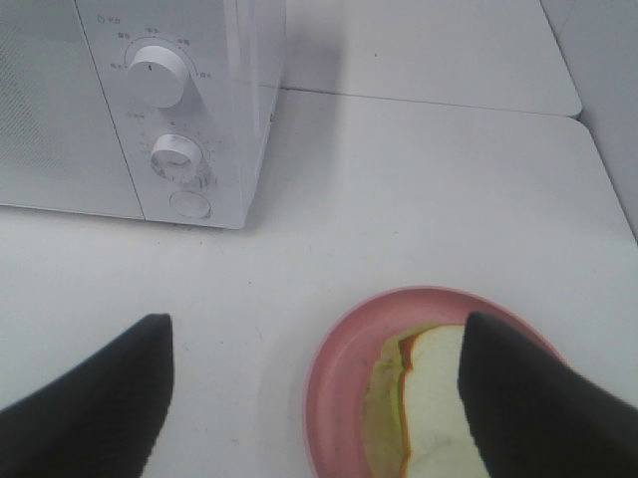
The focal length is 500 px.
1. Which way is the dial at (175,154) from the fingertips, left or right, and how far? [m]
From here, 0.102m to the left.
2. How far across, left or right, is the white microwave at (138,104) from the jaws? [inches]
4.9in to the left, approximately.
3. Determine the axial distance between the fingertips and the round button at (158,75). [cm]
Estimated 23.3cm.
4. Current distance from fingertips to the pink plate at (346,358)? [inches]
The pink plate at (346,358) is 11.6in away.
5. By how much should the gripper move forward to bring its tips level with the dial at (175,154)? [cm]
The dial at (175,154) is 26.7cm ahead.
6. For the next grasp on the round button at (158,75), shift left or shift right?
It's left for the round button at (158,75).
